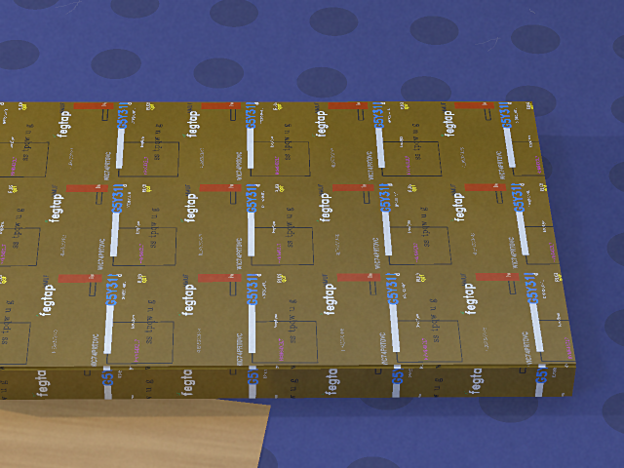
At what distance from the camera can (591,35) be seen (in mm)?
1019

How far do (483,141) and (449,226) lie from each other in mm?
58

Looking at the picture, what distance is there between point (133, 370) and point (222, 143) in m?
0.14

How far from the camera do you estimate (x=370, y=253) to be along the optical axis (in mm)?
876

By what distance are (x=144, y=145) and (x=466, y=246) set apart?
0.484ft

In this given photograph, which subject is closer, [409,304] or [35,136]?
[409,304]

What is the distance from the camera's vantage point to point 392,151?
3.033 ft

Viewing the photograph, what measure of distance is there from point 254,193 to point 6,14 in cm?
19.2

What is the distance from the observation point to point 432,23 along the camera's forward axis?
1.02 m

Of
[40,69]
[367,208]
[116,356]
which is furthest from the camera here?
[40,69]

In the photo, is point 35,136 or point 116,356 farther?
point 35,136

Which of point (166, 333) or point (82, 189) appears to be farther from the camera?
point (82, 189)

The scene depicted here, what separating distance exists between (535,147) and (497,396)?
136mm

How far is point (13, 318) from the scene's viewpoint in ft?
2.77

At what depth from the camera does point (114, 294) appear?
85.4 cm

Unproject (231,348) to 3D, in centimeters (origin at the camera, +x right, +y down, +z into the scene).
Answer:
(-3.1, 4.4, 83.3)

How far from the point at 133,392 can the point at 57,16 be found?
0.26 metres

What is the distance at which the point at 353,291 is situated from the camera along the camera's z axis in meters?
0.86

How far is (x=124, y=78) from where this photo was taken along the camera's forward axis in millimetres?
988

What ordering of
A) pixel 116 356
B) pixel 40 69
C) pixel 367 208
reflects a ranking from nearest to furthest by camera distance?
pixel 116 356, pixel 367 208, pixel 40 69

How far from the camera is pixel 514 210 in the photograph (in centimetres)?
89.7

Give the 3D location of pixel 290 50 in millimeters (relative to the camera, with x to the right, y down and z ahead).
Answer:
(-10, -85, 1006)

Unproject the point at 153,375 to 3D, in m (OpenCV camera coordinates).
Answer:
(-0.060, 0.054, 0.827)
